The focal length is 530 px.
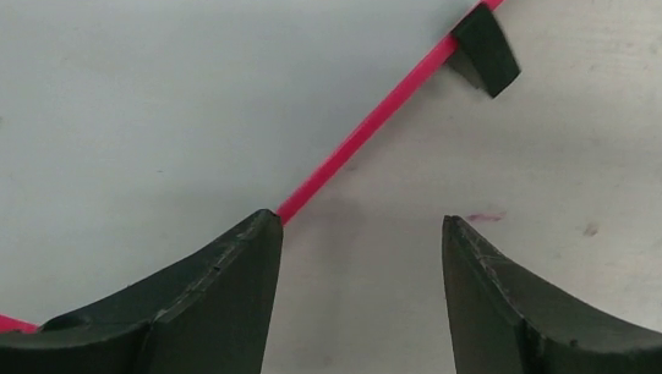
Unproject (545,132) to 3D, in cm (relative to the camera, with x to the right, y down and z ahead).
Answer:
(7.7, -1.9, 18.3)

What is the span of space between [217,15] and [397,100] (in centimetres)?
6.8

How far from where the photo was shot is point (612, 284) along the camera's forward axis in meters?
0.193

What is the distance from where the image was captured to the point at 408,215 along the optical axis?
191mm

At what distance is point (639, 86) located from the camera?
17.8 cm

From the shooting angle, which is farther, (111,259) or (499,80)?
(111,259)

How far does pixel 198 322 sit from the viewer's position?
8.9 cm

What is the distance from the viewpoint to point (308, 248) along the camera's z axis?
196 millimetres

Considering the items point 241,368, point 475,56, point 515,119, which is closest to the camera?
point 241,368

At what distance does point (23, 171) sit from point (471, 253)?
0.535ft

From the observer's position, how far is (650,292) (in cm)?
19.3

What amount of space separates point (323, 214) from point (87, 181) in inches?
3.31

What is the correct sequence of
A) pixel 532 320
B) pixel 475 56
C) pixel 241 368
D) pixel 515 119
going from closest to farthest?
pixel 532 320
pixel 241 368
pixel 475 56
pixel 515 119

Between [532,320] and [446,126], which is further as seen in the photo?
[446,126]

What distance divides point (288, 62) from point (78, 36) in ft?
0.233

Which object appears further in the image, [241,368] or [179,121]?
[179,121]

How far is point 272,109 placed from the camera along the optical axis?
0.610 ft

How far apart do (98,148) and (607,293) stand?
7.64 inches

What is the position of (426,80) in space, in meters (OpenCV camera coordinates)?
(0.033, -0.037, 0.181)

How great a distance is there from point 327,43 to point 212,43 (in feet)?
0.129

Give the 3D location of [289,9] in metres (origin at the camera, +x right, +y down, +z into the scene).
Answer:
(-0.014, -0.060, 0.179)

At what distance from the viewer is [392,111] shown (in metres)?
0.184

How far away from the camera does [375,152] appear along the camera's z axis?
7.38 inches
